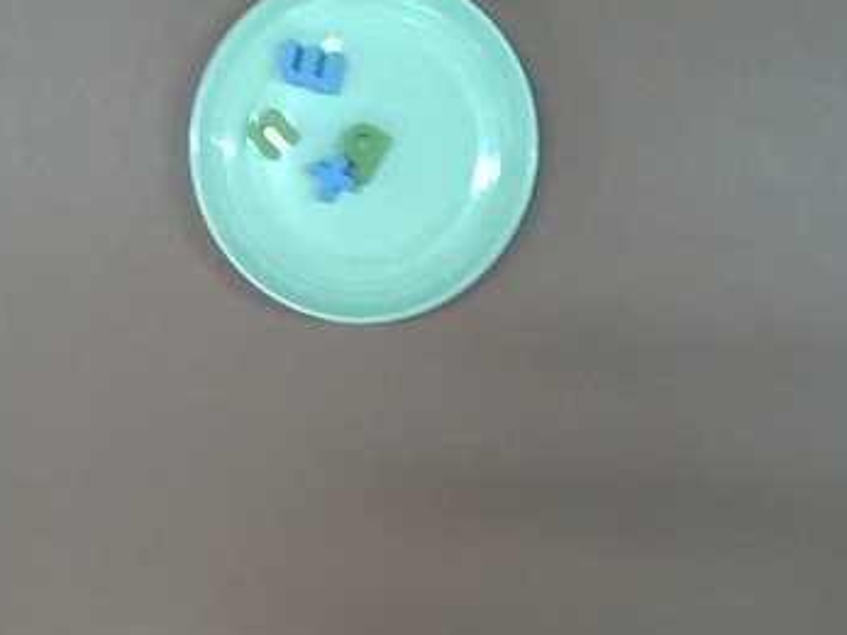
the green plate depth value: 58 cm
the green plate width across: 20 cm
